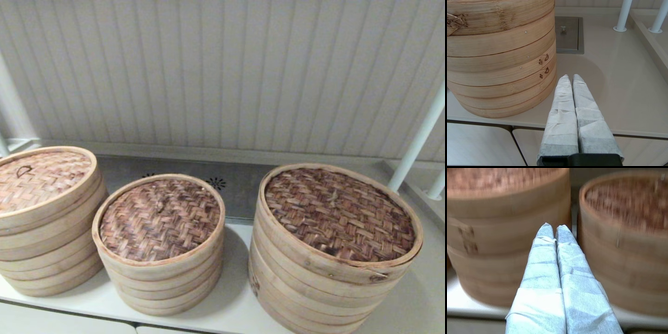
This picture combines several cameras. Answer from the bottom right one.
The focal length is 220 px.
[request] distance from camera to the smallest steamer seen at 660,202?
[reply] Relative to the camera, the smallest steamer seen at 660,202 sits at a depth of 39.8 cm.
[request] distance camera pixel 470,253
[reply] In this image, the depth of pixel 470,253 is roughly 37.2 cm.
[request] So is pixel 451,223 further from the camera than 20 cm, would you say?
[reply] Yes.
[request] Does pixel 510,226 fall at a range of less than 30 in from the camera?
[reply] Yes.
